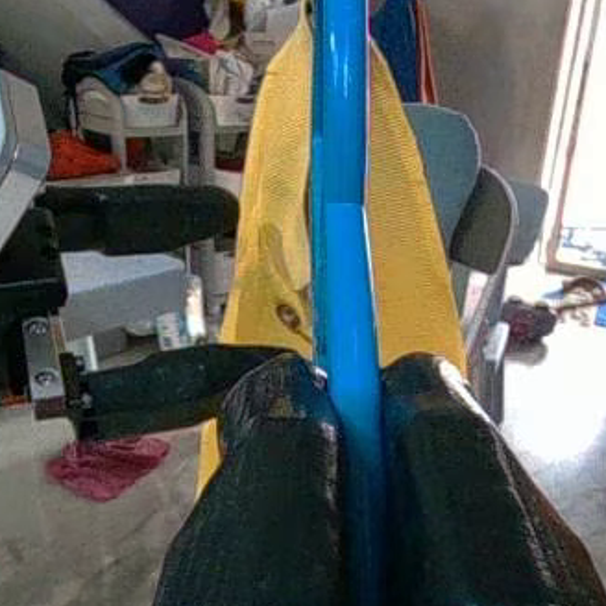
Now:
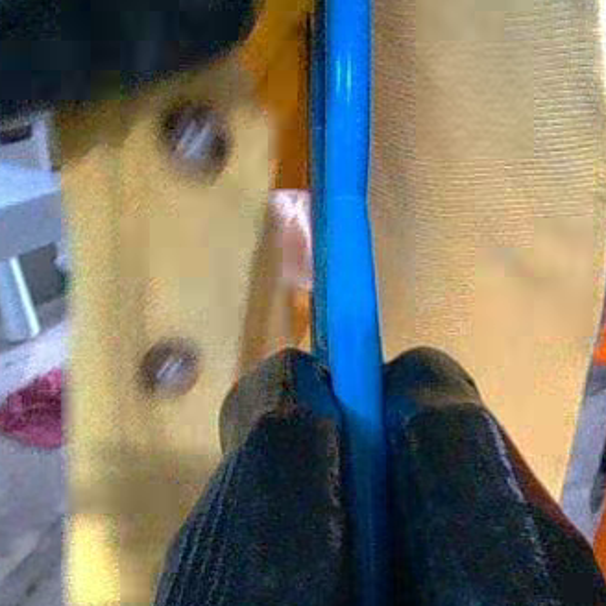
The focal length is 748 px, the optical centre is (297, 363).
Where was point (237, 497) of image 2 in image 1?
on the gripper
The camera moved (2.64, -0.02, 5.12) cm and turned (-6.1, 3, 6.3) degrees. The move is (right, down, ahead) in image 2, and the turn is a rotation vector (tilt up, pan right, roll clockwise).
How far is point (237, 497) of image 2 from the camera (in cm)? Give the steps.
Match in image 1: it moves with the camera, so can't triangulate
Depth by eye: about 6.5 cm
